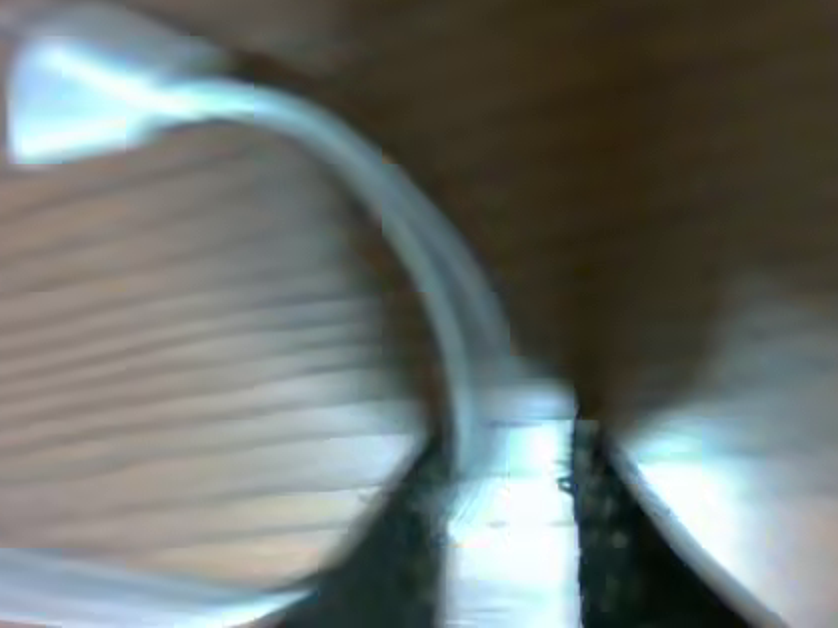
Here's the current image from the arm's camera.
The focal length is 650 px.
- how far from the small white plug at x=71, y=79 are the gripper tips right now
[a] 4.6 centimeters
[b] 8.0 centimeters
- b
